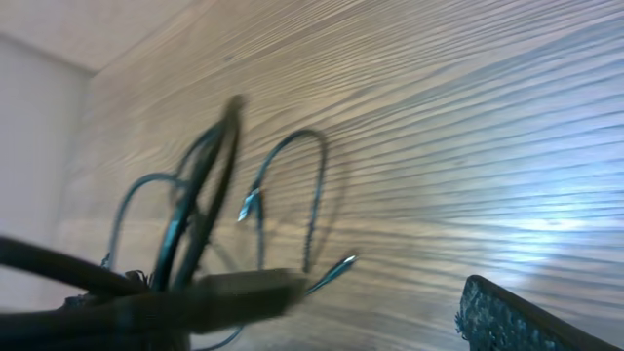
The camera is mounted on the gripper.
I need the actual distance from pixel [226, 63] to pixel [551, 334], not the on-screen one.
46 centimetres.
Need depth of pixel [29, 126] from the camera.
77 centimetres.
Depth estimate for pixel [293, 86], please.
35 centimetres.
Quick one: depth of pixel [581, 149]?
19 centimetres.
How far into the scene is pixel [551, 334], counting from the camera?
6 centimetres.
